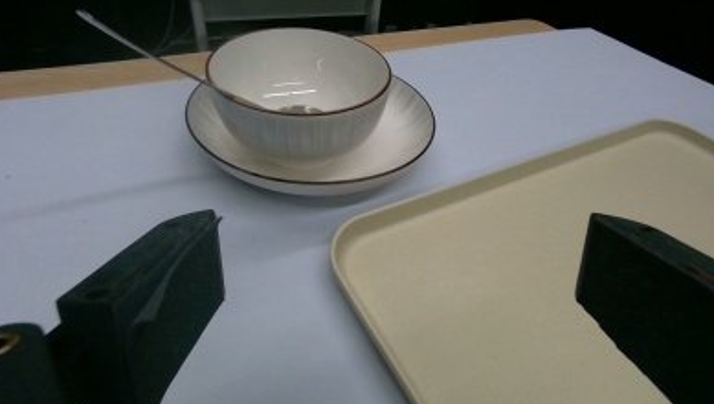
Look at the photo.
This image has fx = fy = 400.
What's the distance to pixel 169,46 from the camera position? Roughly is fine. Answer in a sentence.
I'd estimate 1518 mm.

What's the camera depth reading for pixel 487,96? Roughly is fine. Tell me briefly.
404 mm from the camera.

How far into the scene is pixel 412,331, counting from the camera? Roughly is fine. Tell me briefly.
Roughly 201 mm from the viewpoint.

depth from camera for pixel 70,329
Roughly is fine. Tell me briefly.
Depth: 57 mm.

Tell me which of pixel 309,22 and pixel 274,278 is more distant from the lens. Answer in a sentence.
Pixel 309,22 is the more distant one.

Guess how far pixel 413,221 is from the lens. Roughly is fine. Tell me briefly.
Close to 258 mm.

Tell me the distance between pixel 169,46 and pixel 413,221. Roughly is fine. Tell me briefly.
1585 mm or so.

